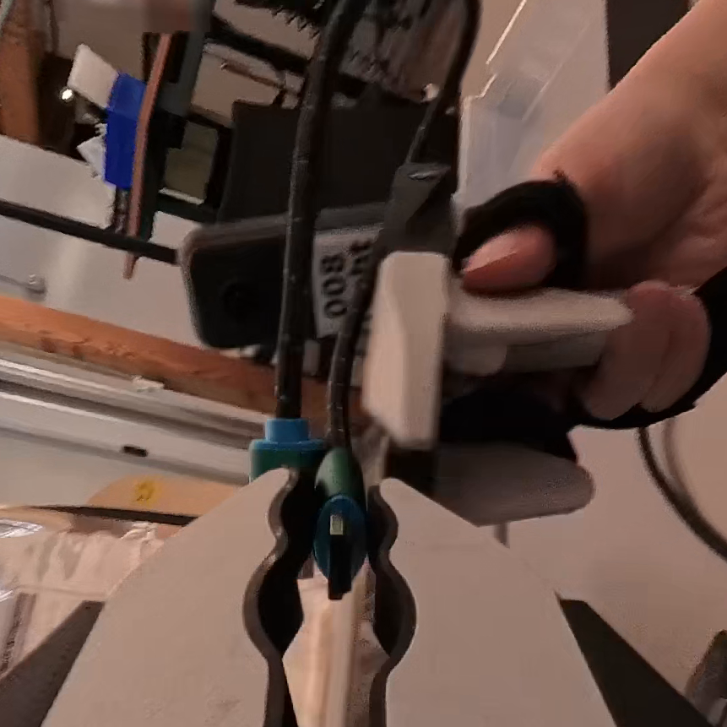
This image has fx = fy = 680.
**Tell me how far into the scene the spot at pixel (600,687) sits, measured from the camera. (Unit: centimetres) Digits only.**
7.5

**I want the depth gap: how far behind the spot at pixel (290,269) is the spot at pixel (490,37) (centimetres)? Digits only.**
90.5

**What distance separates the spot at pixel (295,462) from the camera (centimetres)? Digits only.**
13.8

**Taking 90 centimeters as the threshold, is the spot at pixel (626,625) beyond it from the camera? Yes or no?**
no

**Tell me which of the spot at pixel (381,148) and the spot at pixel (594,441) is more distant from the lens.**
spot at pixel (381,148)

